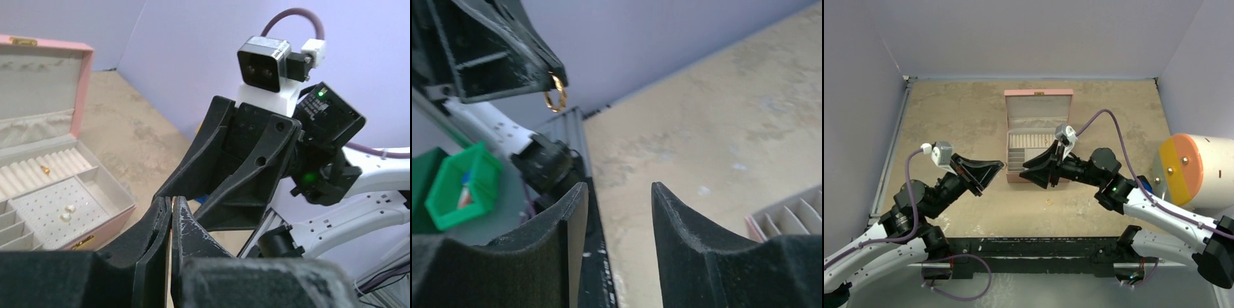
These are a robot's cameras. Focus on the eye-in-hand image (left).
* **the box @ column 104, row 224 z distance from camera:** 40.7 centimeters
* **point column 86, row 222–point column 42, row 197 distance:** 7.3 centimeters
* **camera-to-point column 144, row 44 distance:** 93.0 centimeters
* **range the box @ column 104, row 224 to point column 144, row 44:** 71.2 centimeters
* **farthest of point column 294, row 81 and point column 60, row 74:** point column 60, row 74
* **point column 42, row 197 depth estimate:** 38.2 centimeters
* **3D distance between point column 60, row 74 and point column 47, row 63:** 3.1 centimeters
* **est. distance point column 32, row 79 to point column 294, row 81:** 35.4 centimeters
